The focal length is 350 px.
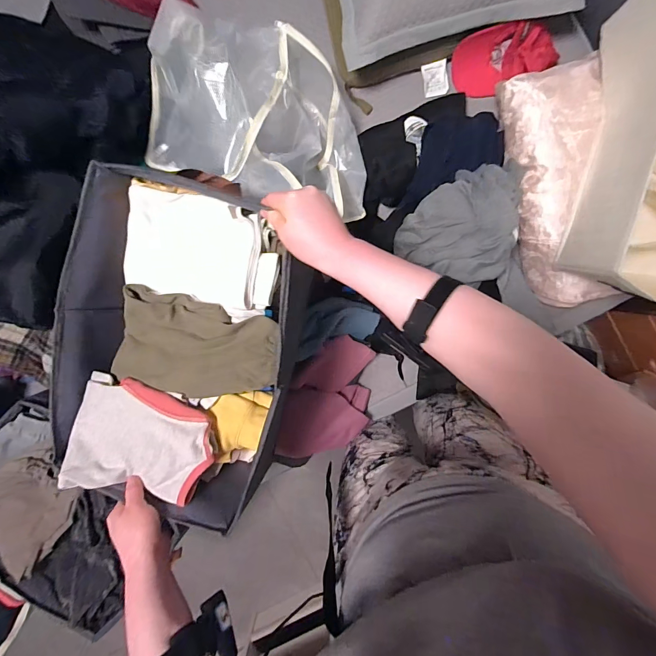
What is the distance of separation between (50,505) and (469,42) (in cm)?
135.9

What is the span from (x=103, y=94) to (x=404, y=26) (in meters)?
0.598

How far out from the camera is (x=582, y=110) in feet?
2.056

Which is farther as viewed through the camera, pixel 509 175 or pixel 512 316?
pixel 509 175

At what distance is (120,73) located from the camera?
2.113ft

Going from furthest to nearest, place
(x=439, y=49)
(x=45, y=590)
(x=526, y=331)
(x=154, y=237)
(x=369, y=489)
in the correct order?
1. (x=45, y=590)
2. (x=439, y=49)
3. (x=369, y=489)
4. (x=154, y=237)
5. (x=526, y=331)

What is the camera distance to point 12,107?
1.768 ft

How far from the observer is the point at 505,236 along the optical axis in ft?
2.177

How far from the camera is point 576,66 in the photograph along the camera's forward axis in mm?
624

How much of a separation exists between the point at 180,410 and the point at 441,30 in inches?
33.58

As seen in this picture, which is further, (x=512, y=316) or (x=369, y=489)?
(x=369, y=489)

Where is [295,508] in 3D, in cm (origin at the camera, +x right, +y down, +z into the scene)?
(-14.7, 81.8, 166.8)

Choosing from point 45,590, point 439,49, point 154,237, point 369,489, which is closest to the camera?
point 154,237

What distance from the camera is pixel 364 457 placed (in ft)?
2.387

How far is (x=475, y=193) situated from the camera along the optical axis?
0.664 metres

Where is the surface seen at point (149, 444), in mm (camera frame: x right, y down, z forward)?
(-262, 170, 528)

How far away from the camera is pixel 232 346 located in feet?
1.739

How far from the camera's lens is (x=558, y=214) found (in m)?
0.671

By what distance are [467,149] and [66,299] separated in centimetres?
81.1

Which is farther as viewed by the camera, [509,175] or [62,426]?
[509,175]

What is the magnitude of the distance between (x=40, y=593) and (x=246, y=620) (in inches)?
38.67

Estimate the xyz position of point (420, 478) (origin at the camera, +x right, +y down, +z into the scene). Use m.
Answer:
(0.127, 0.204, 0.498)

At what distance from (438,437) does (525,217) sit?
1.591 ft
